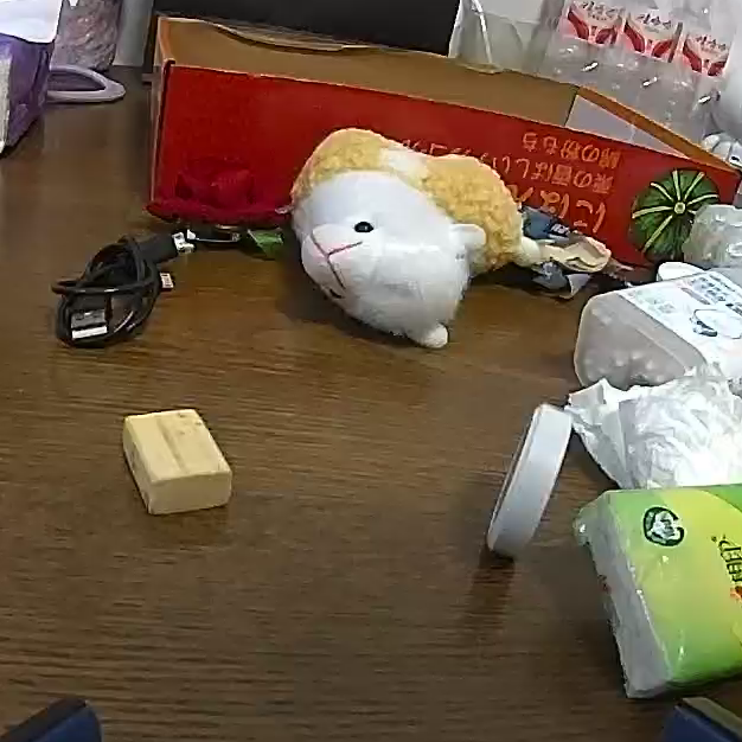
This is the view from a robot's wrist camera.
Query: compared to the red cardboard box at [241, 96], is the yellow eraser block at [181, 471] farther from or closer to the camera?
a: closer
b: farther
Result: a
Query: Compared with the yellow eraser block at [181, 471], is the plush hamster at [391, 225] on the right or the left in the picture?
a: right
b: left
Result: a
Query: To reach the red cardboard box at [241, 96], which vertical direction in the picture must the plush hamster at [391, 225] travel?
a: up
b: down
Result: a
